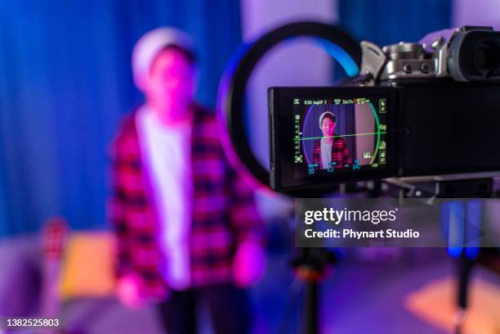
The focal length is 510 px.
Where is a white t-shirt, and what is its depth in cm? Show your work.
Position in the image: (170, 189)
Opposite edges: (145, 106), (183, 287)
Size in the image = √((183 − 145)² + (287 − 106)²) = 185 px
Actual size ≈ 70.4 cm
Distance = focal length × actual size ÷ size in the image = 510 × 70.4 ÷ 185 = 194.1 cm
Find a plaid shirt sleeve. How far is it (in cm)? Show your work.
Position in the image: (119, 208)
Opposite edges: (116, 137), (122, 275)
Size in the image = √((122 − 116)² + (275 − 137)²) = 138 px
Actual size ≈ 53.4 cm
Distance = focal length × actual size ÷ size in the image = 510 × 53.4 ÷ 138 = 197.3 cm
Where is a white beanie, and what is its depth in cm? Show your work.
Position in the image: (154, 48)
Opposite edges: (132, 69), (180, 30)
Size in the image = √((180 − 132)² + (69 − 30)²) = 62 px
Actual size ≈ 22.4 cm
Distance = focal length × actual size ÷ size in the image = 510 × 22.4 ÷ 62 = 184.3 cm
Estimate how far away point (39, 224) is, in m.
2.63
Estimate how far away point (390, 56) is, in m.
1.11
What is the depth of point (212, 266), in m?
1.97
